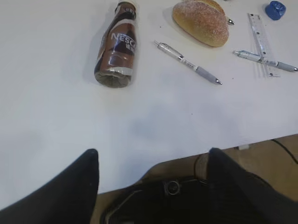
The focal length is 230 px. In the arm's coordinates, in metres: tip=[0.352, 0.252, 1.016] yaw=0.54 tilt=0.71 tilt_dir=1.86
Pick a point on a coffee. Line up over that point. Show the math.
Coffee: at (117, 47)
Where the gripper would land: (117, 174)
Gap right in the image: about -0.014 m
Gap up in the image: about 0.180 m
Image right, in the arm's axes = (cos(yaw), sin(yaw)) = (cos(0.54), sin(0.54)) = (0.858, 0.514)
Image up, in the arm's axes = (-sin(yaw), cos(yaw)) = (-0.514, 0.858)
Move = gap right * image right + gap up * image up = -0.014 * (0.858, 0.514) + 0.180 * (-0.514, 0.858) = (-0.105, 0.147) m
Goal = tip + move = (0.352, 0.252) + (-0.105, 0.147) = (0.247, 0.399) m
Length of the move = sqrt((-0.105)^2 + 0.147^2) = 0.181 m
Lined up to begin with (within 0.02 m)? 0.181 >= 0.02, so no
